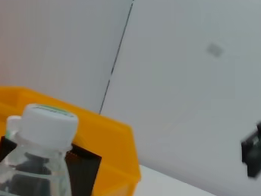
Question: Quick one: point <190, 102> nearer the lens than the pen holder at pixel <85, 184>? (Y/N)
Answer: N

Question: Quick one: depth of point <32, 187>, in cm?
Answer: Roughly 26.7cm

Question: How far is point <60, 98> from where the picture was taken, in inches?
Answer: Roughly 32.8in

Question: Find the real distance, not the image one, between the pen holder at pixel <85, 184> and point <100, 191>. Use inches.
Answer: Roughly 2.3in

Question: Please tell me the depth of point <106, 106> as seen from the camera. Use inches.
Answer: Roughly 39.0in

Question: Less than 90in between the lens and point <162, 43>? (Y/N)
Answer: Y

